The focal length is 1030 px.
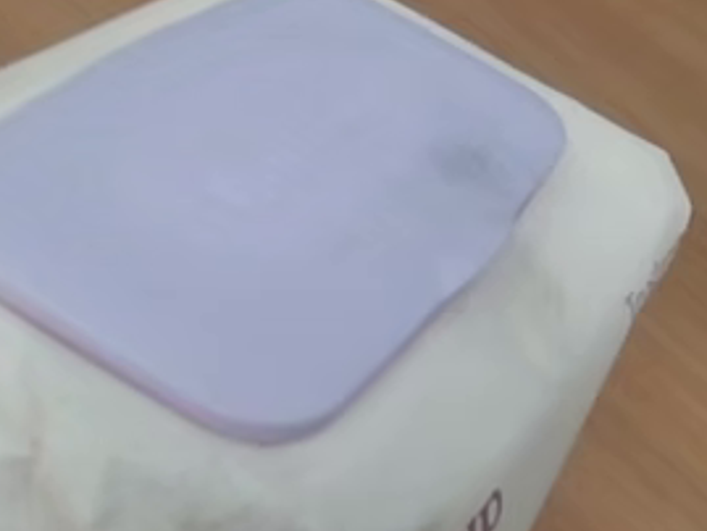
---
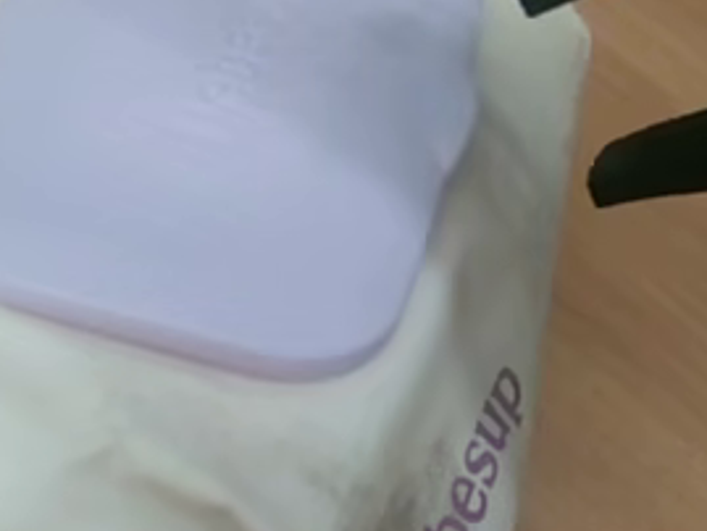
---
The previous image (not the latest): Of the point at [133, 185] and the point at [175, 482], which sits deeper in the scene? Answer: The point at [133, 185].
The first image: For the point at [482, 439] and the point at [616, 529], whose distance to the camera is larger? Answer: The point at [616, 529].
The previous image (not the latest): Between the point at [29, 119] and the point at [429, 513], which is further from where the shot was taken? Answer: The point at [29, 119].
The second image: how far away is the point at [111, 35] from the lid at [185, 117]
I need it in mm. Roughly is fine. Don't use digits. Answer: Nineteen millimetres.
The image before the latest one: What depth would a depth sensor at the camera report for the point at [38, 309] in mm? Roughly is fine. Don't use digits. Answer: One hundred forty millimetres.
